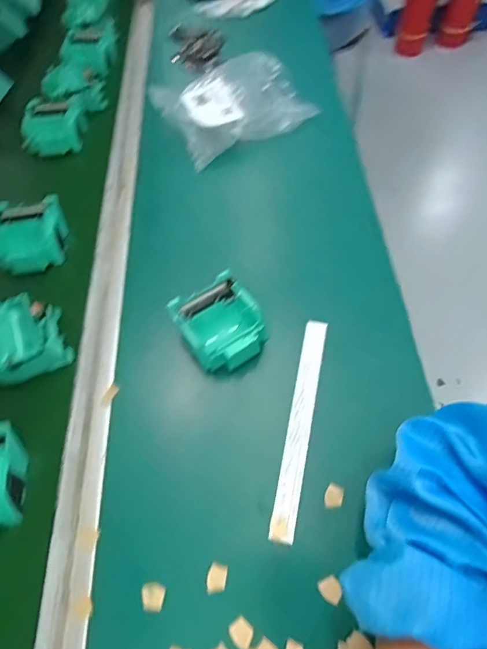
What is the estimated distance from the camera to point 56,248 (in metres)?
0.510

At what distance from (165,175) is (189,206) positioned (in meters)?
0.052

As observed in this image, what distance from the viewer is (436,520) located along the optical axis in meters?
0.269

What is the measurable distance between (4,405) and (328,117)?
538 millimetres

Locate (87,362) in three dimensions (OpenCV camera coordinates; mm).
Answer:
(-157, 38, 446)

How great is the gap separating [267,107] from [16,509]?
0.561 m

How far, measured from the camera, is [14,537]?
41.4 centimetres

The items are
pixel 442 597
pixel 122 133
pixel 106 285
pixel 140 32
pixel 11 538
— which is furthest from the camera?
pixel 140 32

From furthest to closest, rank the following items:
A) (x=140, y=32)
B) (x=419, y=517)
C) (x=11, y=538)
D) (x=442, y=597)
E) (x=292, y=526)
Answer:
(x=140, y=32) > (x=11, y=538) > (x=292, y=526) > (x=419, y=517) > (x=442, y=597)

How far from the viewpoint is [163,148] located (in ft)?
1.944

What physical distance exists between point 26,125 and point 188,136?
235 millimetres

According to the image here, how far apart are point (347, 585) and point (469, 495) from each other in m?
0.092

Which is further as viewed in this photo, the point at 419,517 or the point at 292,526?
the point at 292,526

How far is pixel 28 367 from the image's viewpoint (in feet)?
1.386

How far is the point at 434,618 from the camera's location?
0.778ft

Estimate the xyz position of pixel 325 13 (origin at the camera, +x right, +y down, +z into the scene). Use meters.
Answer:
(0.225, -0.848, 1.212)

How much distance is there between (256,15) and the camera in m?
0.825

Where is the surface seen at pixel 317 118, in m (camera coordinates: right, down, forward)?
(0.101, -0.281, 0.607)

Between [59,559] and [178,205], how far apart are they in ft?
1.433

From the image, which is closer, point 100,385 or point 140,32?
point 100,385

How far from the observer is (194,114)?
59.2 cm

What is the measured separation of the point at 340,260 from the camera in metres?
0.522

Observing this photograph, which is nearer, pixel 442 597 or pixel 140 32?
pixel 442 597
